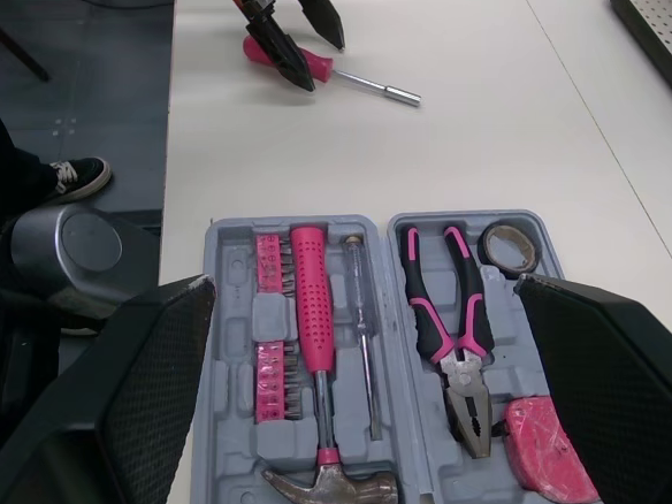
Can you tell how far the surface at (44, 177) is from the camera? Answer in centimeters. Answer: 107 cm
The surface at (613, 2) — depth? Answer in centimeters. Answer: 51 cm
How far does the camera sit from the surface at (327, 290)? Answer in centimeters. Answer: 30 cm
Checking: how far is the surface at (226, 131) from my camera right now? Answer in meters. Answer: 0.38 m
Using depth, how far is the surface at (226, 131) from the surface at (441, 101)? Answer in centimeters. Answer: 20 cm
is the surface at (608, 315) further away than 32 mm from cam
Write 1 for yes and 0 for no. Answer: 1
